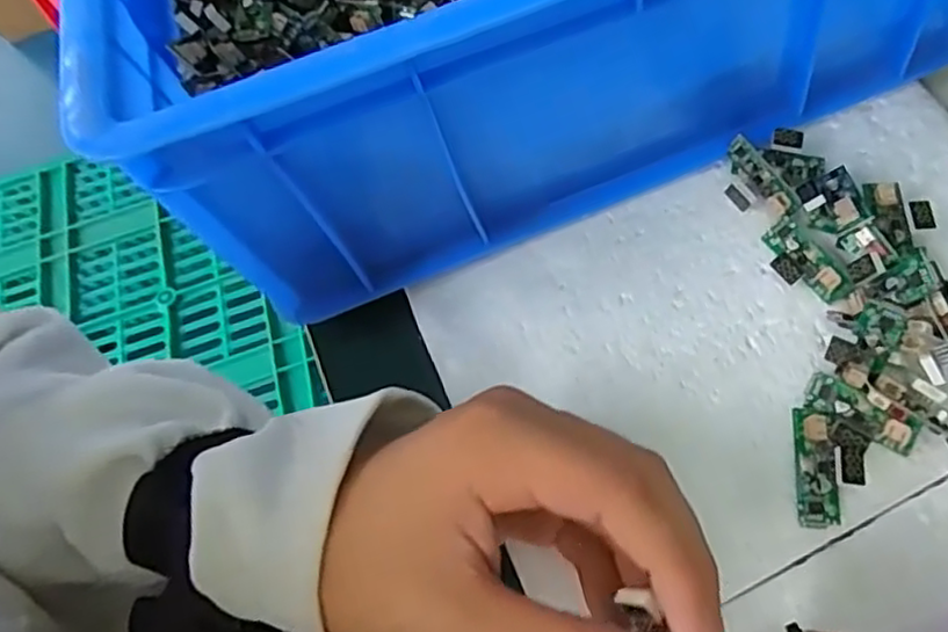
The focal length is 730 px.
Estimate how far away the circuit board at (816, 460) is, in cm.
25.6
